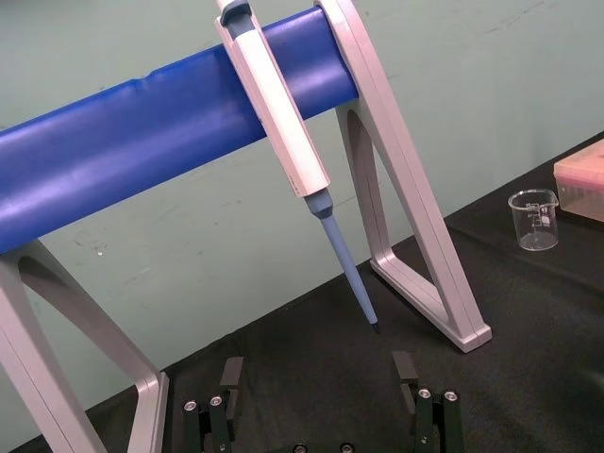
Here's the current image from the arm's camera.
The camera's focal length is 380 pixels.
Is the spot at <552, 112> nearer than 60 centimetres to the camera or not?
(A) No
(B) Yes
(A)
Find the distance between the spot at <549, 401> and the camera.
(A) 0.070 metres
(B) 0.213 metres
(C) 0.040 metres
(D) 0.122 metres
(B)
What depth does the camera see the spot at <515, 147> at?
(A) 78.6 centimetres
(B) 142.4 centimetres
(A)
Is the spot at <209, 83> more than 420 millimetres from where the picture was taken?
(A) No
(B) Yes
(A)
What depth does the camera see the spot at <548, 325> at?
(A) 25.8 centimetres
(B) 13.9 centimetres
(A)
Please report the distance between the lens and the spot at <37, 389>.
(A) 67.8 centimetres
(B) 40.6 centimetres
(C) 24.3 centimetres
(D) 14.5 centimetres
(C)
